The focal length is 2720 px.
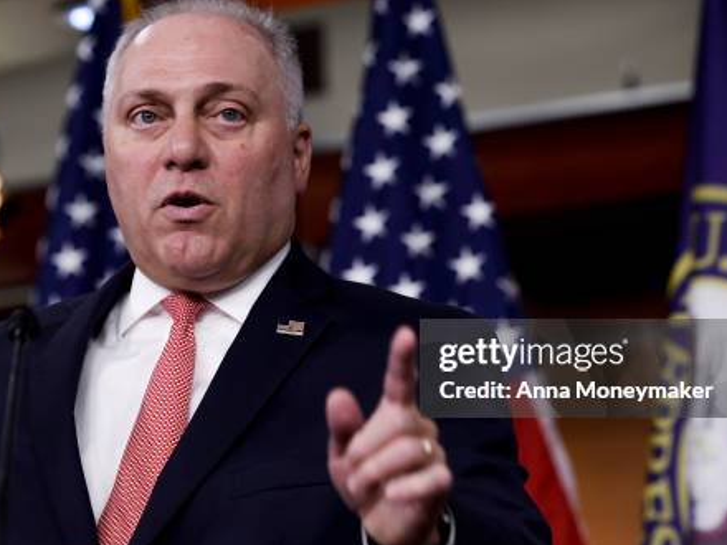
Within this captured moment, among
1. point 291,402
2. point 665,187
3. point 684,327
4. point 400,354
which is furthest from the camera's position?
point 665,187

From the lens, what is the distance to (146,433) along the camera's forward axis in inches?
123

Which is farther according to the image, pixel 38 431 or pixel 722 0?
pixel 722 0

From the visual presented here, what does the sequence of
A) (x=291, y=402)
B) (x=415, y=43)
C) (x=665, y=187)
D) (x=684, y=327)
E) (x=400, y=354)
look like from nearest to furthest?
(x=400, y=354)
(x=291, y=402)
(x=684, y=327)
(x=415, y=43)
(x=665, y=187)

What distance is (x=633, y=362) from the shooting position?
462 centimetres

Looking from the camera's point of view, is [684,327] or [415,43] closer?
[684,327]

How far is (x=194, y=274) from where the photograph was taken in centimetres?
337

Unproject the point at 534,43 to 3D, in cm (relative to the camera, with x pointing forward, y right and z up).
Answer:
(982, 62, 83)

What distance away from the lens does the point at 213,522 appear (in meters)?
2.89

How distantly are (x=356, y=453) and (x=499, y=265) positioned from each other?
3.73 m

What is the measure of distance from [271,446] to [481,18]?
23.2 ft

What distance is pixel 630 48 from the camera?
9.49 meters

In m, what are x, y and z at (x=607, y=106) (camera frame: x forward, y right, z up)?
(9.26, 0.83, 0.56)

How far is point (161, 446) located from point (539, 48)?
22.4 feet

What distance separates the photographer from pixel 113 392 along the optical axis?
3.29 m

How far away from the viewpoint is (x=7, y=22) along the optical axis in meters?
8.72

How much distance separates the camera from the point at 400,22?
22.0ft

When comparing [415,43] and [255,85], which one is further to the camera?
[415,43]

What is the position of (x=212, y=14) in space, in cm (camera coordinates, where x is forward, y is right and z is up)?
(360, -20, 34)

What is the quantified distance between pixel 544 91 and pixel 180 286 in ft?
21.0

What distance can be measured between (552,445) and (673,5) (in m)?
3.74

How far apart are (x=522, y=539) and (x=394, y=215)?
3.34m

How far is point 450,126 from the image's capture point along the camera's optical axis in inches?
254
